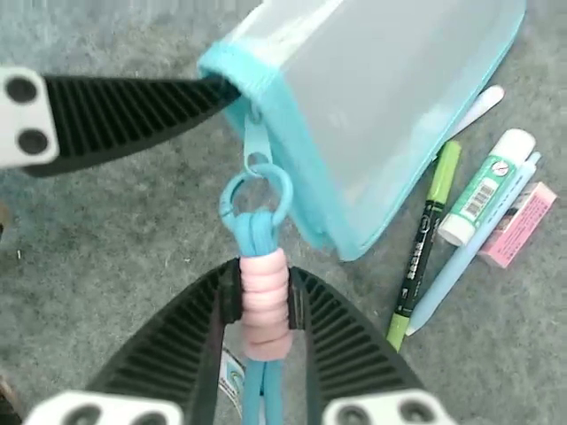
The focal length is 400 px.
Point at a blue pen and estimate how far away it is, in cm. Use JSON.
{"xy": [461, 266], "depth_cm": 25.8}
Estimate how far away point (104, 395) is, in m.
0.074
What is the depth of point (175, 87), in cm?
11.0
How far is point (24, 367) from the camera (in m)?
0.222
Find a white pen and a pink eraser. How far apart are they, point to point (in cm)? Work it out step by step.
White pen: pixel (478, 106), depth: about 26.0 cm
Pink eraser: pixel (518, 226), depth: about 25.4 cm
Gap in the image plane: about 8.0 cm
Depth gap = 26.0 - 25.4 = 0.6 cm
Straight-line distance = sqrt(gap in the image plane^2 + depth gap^2) = sqrt(8.0^2 + 0.6^2) = 8.0 cm
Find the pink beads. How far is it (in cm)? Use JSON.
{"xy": [263, 305], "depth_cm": 11.9}
